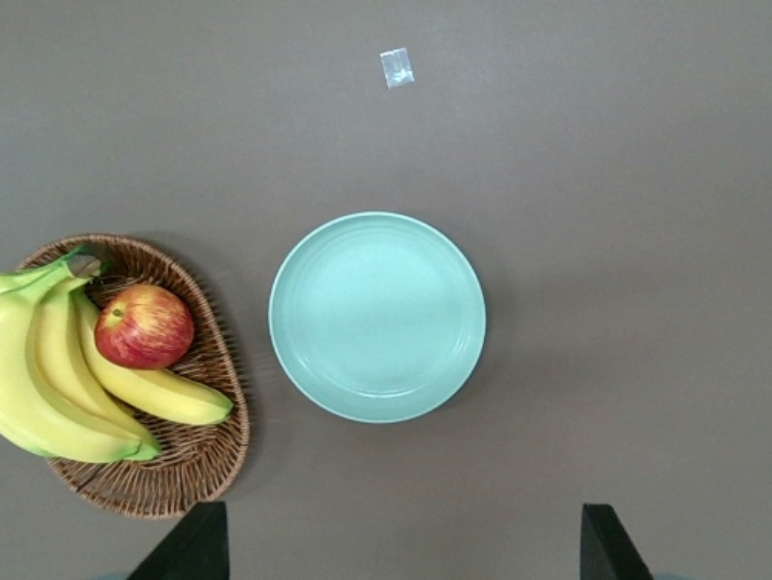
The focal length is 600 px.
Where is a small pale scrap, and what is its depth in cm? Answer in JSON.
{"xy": [395, 67], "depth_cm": 52.6}
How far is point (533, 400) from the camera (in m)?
0.584
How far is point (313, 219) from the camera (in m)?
0.552
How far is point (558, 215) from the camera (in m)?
0.550
